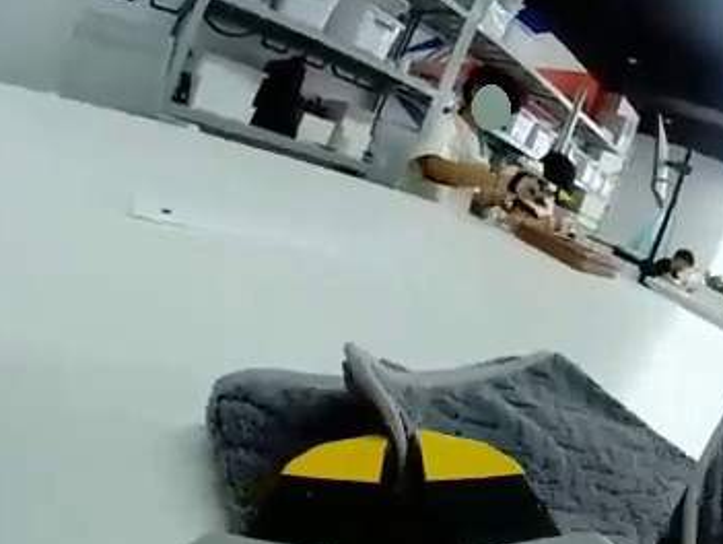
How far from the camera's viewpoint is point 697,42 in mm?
2488

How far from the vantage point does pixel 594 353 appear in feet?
1.348

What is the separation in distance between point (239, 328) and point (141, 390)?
0.080 m

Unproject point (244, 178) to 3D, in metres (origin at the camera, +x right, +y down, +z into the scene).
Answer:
(-0.166, -0.128, 0.585)

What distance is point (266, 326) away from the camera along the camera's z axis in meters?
0.238

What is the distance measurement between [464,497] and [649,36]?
4308 mm

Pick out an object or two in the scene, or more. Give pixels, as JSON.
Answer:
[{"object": "grey towel", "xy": [596, 437]}]

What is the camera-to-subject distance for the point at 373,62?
2.088m

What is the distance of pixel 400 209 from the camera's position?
0.863 metres

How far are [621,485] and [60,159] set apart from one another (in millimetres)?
506

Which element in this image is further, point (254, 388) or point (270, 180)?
point (270, 180)

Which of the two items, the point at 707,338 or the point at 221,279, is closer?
the point at 221,279

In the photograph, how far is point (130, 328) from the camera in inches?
7.12

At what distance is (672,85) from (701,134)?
1334mm

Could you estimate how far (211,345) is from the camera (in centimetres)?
19.9

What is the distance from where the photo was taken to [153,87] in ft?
5.184

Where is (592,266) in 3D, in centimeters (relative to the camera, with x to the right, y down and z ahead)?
(68.1, -0.6, 116.5)

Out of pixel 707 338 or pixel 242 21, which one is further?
pixel 242 21
